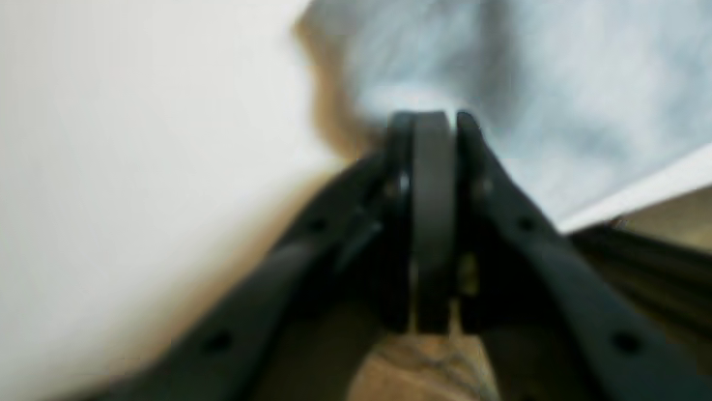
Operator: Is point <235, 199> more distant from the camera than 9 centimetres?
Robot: yes
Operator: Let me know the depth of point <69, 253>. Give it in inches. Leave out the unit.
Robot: 5.6
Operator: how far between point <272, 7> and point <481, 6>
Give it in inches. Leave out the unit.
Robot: 2.1
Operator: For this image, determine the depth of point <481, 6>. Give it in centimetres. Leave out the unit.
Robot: 12.3
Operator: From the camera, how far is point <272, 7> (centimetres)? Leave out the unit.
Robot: 13.4
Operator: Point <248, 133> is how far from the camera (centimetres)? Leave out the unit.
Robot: 13.8
